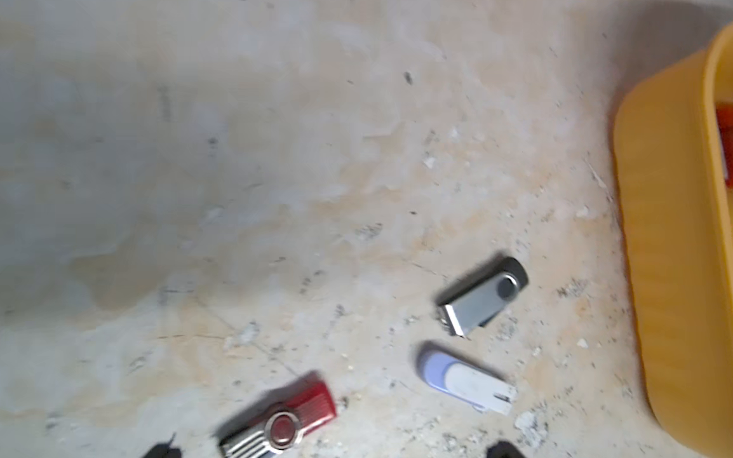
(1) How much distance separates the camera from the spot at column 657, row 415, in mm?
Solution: ~279 mm
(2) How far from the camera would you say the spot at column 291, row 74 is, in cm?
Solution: ~22.0 cm
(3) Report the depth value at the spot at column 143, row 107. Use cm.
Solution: ~19.3 cm
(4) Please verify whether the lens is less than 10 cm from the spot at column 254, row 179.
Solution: no
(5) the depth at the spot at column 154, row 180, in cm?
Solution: ~19.3 cm
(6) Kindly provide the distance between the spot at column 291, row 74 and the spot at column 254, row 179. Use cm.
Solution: ~5.6 cm
